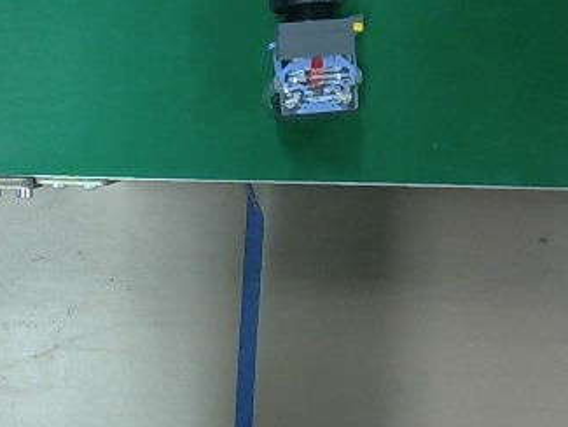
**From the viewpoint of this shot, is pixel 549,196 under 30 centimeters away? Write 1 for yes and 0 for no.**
0

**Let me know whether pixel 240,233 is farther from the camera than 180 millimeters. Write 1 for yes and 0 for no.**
1

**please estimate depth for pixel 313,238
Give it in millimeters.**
453 millimeters

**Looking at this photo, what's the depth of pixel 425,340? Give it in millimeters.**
464 millimeters

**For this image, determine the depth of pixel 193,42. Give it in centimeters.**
36.9 centimeters

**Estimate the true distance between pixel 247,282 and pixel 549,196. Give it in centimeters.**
17.2 centimeters

